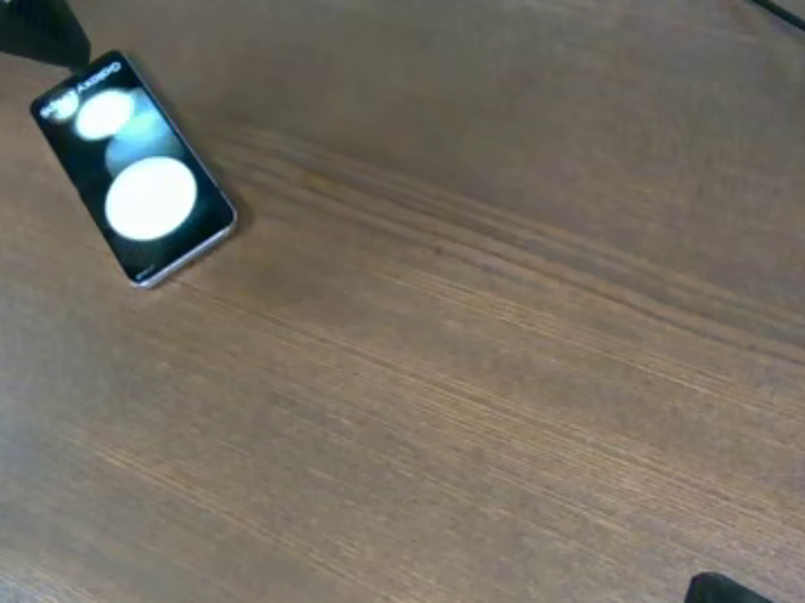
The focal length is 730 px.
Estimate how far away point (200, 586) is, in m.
0.35
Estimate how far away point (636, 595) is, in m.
0.32
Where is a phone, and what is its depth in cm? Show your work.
Location: (157, 204)
Edges: (83, 200), (182, 135)
Size in pixels = √((182 − 83)² + (200 − 135)²) = 118 px
True size ≈ 7.1 cm
Depth = focal length × true size ÷ size in pixels = 730 × 7.1 ÷ 118 = 43.9 cm
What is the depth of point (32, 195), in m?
0.45
